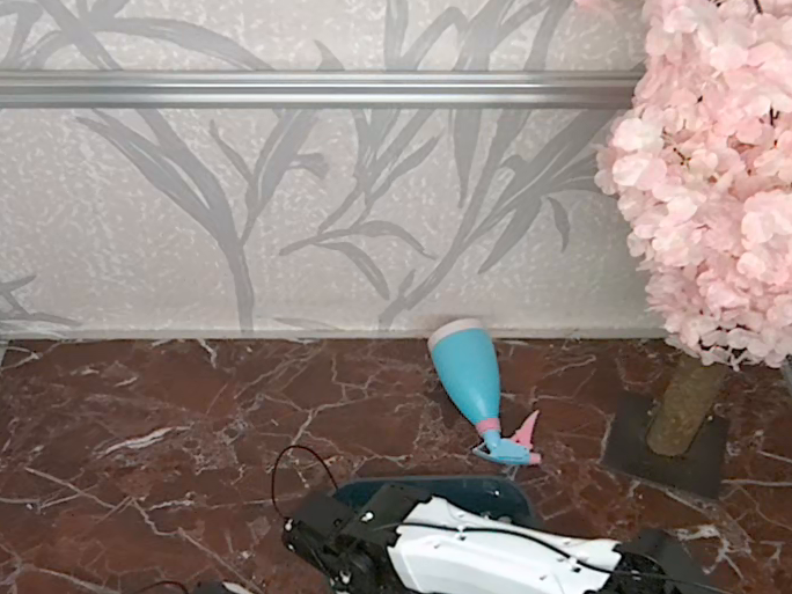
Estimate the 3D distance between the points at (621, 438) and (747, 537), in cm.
19.3
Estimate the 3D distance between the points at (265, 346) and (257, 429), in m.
0.150
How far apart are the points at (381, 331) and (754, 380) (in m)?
0.529
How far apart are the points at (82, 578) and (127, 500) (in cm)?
11.1
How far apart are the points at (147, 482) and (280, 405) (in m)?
0.204
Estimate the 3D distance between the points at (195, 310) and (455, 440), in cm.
42.9
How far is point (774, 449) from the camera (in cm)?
111.3
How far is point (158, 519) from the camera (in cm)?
104.1
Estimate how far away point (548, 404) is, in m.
1.155
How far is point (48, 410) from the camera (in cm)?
115.4
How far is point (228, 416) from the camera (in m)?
1.147
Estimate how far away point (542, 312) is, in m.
1.252
